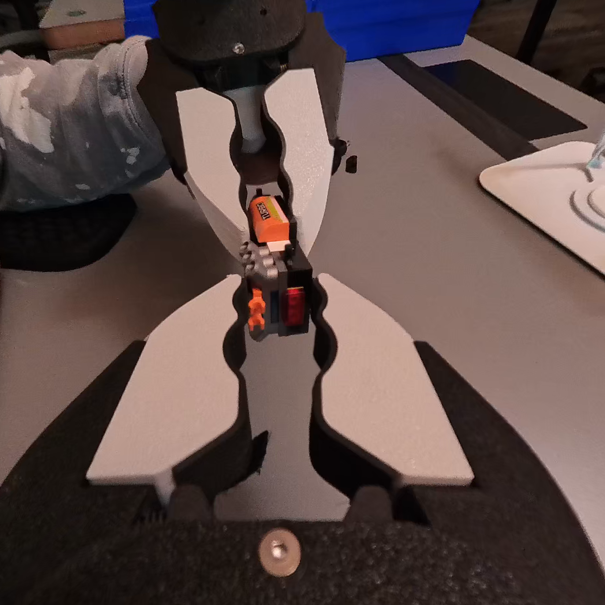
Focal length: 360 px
how far away is pixel <64, 218> from pixel <475, 281>
(A) 610 mm (B) 388 mm
(B) 388 mm
What's the z-distance of pixel <475, 281> from the camera?
(A) 107 mm (B) 153 mm (C) 219 mm (D) 312 mm
(D) 312 mm
Is it the case that pixel <561, 225> is closer to the camera than pixel <141, 602>?
(A) Yes (B) No
(B) No
What's the distance between pixel <561, 225> and pixel <300, 184>?
(A) 204 mm (B) 305 mm
(B) 305 mm
